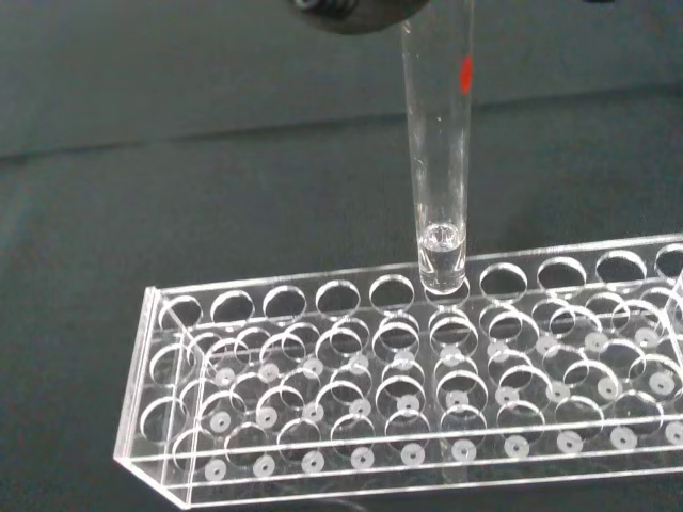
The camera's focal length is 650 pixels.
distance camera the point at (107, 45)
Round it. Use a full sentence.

The depth at the point at (107, 45) is 55 centimetres.

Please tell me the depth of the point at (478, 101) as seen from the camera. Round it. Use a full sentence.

Looking through the camera, the point at (478, 101) is about 44 centimetres away.

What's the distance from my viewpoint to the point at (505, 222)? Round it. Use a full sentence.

The z-distance from the camera to the point at (505, 222) is 38 centimetres.

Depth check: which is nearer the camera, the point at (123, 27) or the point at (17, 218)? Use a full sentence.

Looking at the point at (123, 27) and the point at (17, 218), what sits nearer the lens is the point at (17, 218).

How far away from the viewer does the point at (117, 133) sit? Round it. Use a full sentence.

In camera coordinates, the point at (117, 133) has a depth of 49 centimetres.

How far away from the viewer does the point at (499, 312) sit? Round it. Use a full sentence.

The camera is separated from the point at (499, 312) by 30 centimetres.

